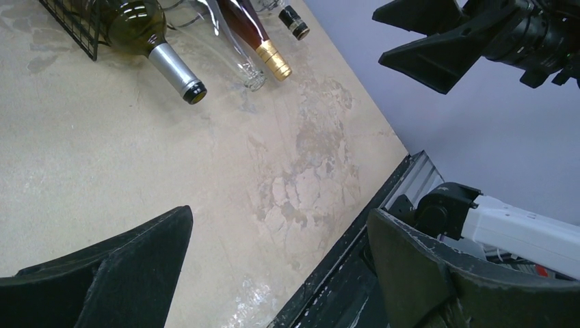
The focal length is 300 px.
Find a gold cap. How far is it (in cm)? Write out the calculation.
Pixel: (267, 50)
Edge pixels: (261, 44), (286, 77)
Span in pixels = sqrt((286 - 261)^2 + (77 - 44)^2) = 41 px
Real span ≈ 6.5 cm
Distance from the camera = focal length * real span / span in pixels = 300 * 6.5 / 41 = 47.6 cm
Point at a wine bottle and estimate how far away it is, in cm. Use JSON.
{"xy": [133, 26], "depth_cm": 31.5}
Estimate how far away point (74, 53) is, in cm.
32.9
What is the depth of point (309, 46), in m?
0.632
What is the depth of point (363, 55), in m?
0.724
